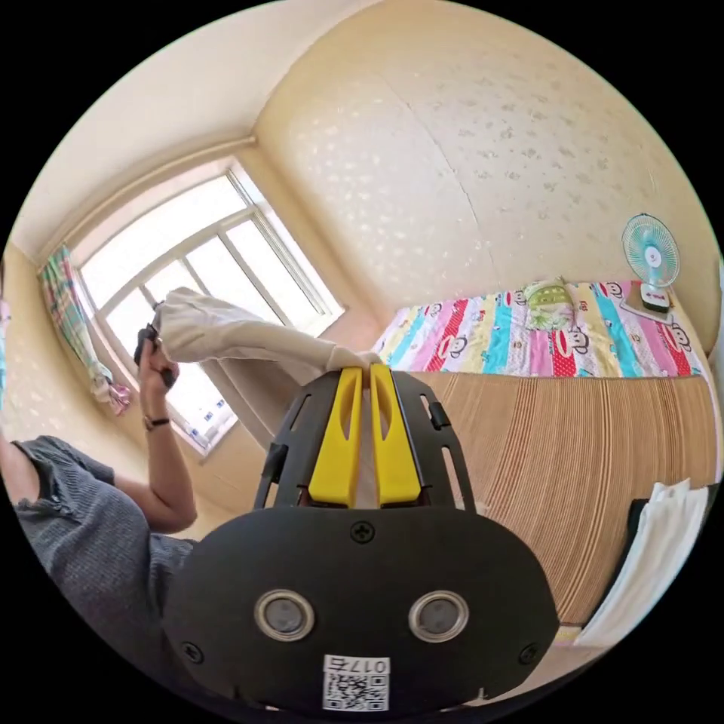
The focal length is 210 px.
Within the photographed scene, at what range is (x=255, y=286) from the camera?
159.3cm

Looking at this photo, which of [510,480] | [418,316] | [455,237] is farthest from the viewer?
[418,316]

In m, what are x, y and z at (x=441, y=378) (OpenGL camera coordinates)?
(0.388, -0.041, -1.004)

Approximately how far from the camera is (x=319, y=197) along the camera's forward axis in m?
1.442

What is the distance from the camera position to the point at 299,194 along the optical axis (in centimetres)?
148.7

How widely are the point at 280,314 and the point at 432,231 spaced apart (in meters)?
1.390

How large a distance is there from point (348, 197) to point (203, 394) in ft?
6.148

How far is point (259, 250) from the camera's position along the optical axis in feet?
5.293

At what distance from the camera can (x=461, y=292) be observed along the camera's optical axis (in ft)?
4.679

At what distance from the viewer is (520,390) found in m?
0.699

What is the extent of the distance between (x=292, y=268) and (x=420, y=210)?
1231 mm

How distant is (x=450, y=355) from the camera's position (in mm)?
1089

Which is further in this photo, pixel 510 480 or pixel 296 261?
pixel 296 261

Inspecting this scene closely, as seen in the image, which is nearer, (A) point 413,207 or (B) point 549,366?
(B) point 549,366

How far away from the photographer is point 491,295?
4.112 feet

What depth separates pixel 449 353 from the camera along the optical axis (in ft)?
3.644

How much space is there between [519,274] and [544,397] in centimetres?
90.8

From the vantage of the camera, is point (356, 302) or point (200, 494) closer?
point (200, 494)

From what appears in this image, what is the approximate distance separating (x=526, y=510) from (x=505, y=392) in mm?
459

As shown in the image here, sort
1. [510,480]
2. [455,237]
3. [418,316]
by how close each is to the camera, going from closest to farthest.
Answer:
[510,480] < [455,237] < [418,316]

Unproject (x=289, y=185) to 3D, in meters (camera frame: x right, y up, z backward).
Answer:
(-0.675, 1.695, -1.446)

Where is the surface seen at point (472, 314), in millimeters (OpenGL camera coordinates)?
(710, 362, -1241)

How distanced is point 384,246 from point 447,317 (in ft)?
2.512
